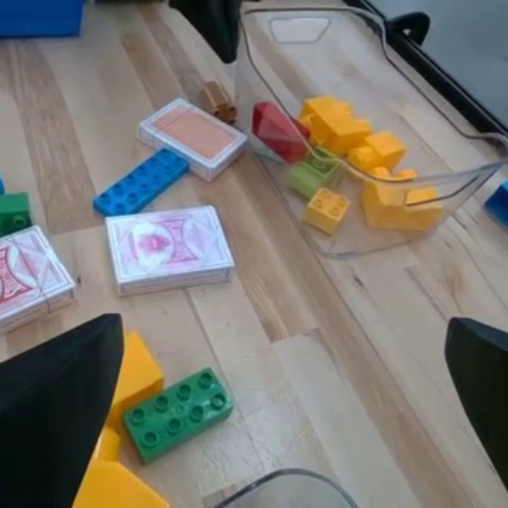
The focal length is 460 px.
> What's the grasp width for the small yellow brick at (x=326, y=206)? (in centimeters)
3.4 centimetres or so.
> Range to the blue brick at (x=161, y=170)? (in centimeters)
Roughly 42.8 centimetres from the viewpoint.
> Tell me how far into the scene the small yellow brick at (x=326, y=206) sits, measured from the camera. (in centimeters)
It's about 41.0 centimetres away.
